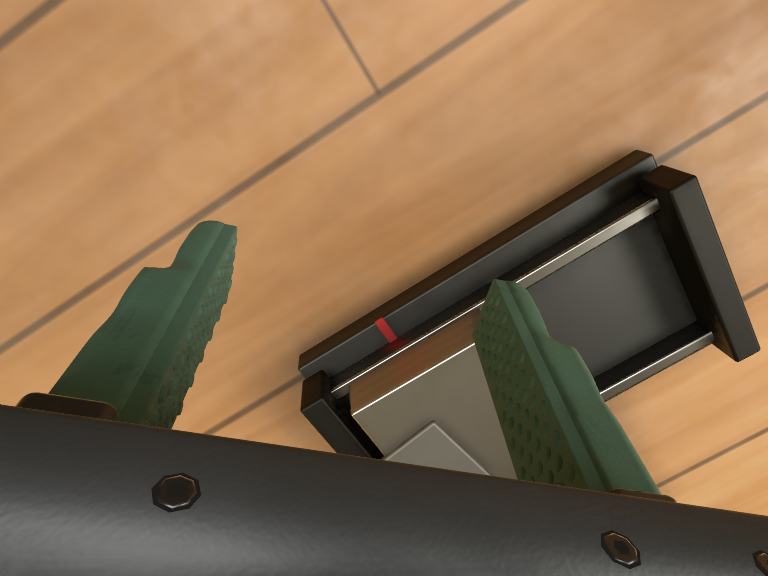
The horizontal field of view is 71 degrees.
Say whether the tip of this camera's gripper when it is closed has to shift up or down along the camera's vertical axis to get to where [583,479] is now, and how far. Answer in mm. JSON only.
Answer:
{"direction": "down", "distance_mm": 34}

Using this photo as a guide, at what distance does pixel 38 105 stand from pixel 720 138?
0.377m

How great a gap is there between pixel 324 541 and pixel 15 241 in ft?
1.063

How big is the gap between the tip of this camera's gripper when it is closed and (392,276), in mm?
181

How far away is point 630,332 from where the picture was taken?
1.129 feet

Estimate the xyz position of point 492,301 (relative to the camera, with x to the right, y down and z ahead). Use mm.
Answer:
(30, 4, 150)

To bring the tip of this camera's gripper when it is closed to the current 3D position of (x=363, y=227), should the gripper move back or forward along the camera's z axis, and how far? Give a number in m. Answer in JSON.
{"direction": "forward", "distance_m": 0.167}

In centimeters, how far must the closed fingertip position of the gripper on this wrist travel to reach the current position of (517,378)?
5.1

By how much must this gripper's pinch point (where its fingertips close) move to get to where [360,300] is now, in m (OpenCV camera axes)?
(-0.009, 0.009, 0.185)

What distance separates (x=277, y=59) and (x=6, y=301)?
211 millimetres

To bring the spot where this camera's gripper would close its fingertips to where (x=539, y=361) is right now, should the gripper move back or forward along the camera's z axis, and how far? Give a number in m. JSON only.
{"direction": "back", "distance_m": 0.032}

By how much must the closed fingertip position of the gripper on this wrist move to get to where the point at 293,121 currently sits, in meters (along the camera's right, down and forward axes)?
(-0.043, -0.089, 0.140)

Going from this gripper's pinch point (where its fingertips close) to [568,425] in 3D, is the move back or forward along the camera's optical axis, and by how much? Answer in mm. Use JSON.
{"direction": "back", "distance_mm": 50}

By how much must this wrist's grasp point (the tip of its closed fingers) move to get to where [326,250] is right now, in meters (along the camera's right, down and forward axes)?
(-0.028, -0.021, 0.171)

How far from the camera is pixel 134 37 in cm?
27.1

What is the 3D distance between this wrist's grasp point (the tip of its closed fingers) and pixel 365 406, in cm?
15.5

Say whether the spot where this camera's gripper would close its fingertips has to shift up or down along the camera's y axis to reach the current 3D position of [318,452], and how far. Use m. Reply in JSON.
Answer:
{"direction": "down", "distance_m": 0.021}

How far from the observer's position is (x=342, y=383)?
32.1 cm

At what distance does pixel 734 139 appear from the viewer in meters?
0.320

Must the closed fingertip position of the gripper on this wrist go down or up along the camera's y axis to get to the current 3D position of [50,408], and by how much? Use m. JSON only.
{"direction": "down", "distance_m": 0.017}
